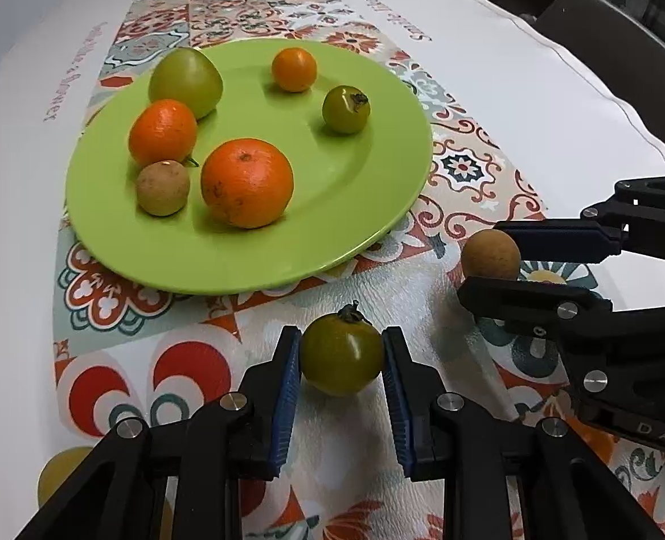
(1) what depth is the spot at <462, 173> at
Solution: 19.5 cm
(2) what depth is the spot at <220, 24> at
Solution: 29.8 cm
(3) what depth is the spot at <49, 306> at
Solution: 14.0 cm
